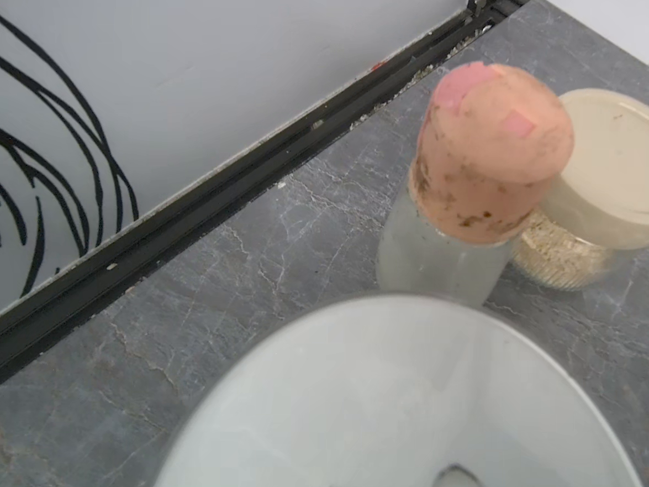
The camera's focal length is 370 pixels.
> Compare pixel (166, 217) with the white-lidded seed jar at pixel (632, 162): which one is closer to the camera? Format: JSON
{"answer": "white-lidded seed jar at pixel (632, 162)"}
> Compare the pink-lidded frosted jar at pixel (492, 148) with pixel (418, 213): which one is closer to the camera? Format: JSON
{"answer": "pink-lidded frosted jar at pixel (492, 148)"}
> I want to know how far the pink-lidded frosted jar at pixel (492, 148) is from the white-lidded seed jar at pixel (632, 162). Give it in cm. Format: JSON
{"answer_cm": 10.6}
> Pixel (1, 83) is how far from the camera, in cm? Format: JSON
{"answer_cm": 19.1}
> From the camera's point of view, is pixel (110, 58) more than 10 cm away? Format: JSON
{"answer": true}
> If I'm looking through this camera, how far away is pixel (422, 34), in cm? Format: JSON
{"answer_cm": 35.0}
